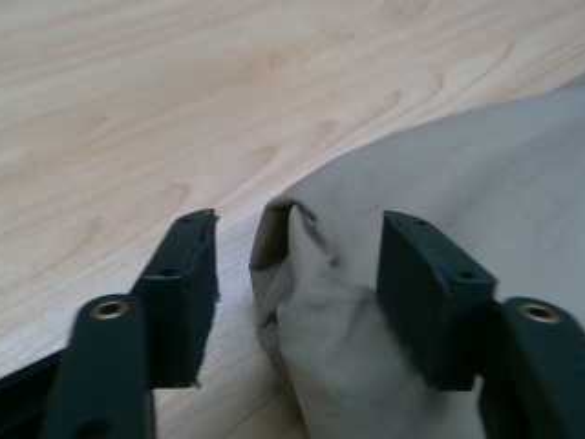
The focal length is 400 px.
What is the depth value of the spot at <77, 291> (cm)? about 15.3 cm
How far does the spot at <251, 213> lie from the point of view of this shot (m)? about 0.181 m
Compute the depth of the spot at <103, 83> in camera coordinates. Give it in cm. about 21.6 cm
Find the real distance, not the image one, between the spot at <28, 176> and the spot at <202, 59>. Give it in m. about 0.118 m
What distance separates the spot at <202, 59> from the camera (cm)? about 23.4 cm
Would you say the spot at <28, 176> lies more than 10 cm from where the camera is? yes
